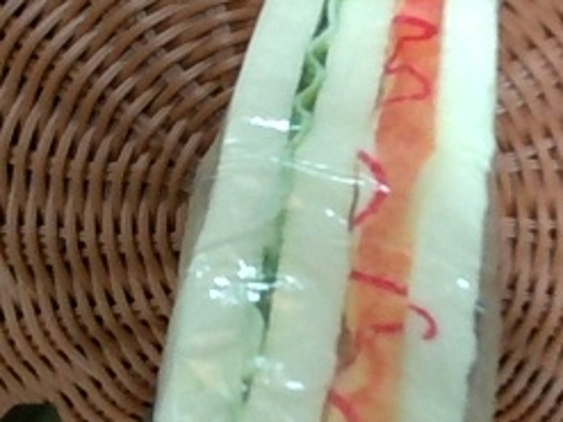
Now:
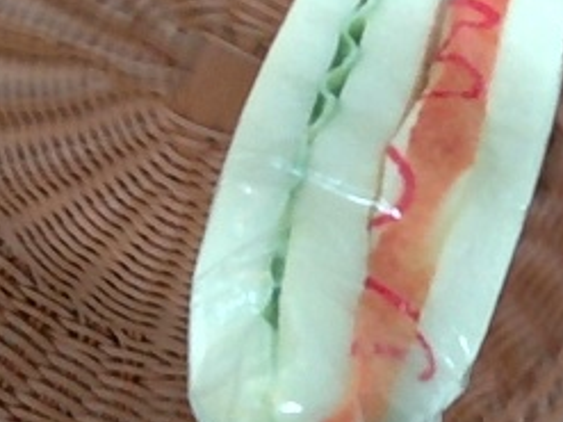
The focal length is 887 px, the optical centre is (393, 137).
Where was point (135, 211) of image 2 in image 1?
[110, 335]
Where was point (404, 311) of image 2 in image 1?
moved
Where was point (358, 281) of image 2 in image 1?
moved
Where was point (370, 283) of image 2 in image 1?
moved
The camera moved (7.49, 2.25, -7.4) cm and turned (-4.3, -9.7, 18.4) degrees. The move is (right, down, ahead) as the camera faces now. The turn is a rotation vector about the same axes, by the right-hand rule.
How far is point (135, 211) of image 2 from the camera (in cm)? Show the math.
In image 1: (110, 335)
Lens distortion: small
Without the rotation = (110, 335) rotated by (4.3, 9.7, -18.4) degrees = (331, 314)
Disparity in x = 331 - 135 = 196 px
Pixels from centre = 331 - 393 = -62 px
Depth = (focal length × move right - pixels from centre × move ahead) / disparity = (887 × 7.49 - (-62) × (-7.4)) / 196 = (6643.63 - 458.8) / 196 = 6184.83 / 196 = 31.6 cm
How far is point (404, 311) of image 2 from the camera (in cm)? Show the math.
In image 1: it moved, so can't triangulate
Estimated depth ≈ 13.0 cm
